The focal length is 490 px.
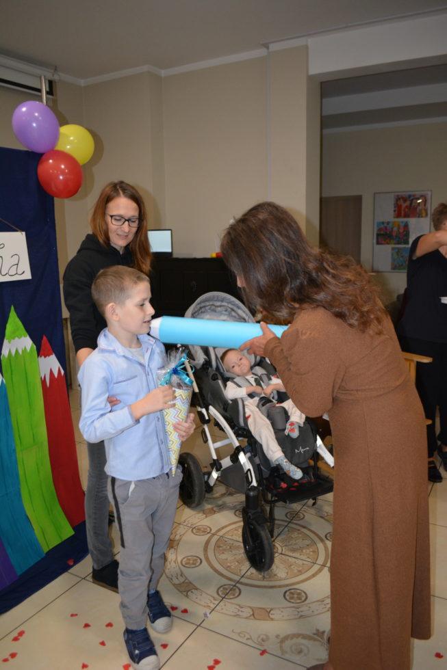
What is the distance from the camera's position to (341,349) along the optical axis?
3.99 feet

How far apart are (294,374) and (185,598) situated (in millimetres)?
1359

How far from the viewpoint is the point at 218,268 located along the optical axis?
496 centimetres

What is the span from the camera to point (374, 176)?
25.8 feet

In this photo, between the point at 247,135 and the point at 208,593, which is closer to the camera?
the point at 208,593

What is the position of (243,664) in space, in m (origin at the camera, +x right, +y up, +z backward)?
(0.07, -1.18, -1.74)

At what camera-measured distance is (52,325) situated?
233 centimetres

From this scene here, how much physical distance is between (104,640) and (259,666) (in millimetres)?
592

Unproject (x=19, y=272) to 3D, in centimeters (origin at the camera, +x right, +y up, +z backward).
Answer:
(-88, 27, -212)

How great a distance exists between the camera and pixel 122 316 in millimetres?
1605

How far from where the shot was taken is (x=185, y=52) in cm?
481

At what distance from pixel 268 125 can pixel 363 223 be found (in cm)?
380

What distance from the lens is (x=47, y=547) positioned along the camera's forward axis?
229 cm

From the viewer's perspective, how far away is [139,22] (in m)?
4.11

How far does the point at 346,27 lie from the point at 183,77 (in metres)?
1.76

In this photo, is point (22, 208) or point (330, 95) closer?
point (22, 208)

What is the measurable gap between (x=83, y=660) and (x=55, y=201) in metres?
4.44

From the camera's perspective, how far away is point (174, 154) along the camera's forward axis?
5.44 m

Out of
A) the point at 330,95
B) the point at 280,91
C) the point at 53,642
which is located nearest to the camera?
the point at 53,642

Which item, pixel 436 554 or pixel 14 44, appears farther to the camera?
pixel 14 44

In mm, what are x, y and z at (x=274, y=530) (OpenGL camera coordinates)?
(267, -1017, -2543)

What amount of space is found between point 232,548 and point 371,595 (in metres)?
1.19

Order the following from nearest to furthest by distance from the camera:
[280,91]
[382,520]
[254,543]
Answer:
1. [382,520]
2. [254,543]
3. [280,91]
